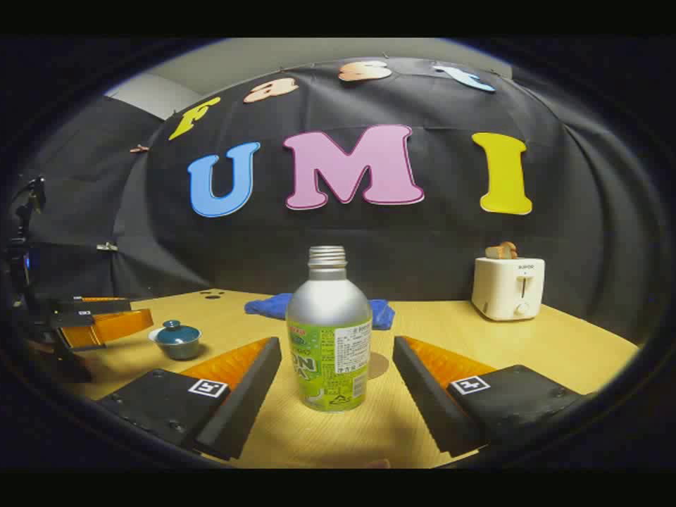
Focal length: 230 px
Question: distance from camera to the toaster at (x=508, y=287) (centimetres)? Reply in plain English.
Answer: The toaster at (x=508, y=287) has a depth from the camera of 39.4 cm.

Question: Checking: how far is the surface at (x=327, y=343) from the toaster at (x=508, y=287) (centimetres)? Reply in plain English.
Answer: The surface at (x=327, y=343) and the toaster at (x=508, y=287) are 45.5 cm apart.

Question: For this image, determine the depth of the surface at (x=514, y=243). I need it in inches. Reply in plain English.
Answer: Seen from the camera, the surface at (x=514, y=243) lies at a depth of 21.7 in.

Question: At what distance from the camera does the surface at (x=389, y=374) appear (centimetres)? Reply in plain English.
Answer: The surface at (x=389, y=374) appears at a camera distance of 26.2 cm.

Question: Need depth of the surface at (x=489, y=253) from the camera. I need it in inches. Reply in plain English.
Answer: Measured from the camera, the surface at (x=489, y=253) is 21.7 in away.

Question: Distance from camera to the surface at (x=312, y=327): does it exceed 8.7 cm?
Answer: Yes.

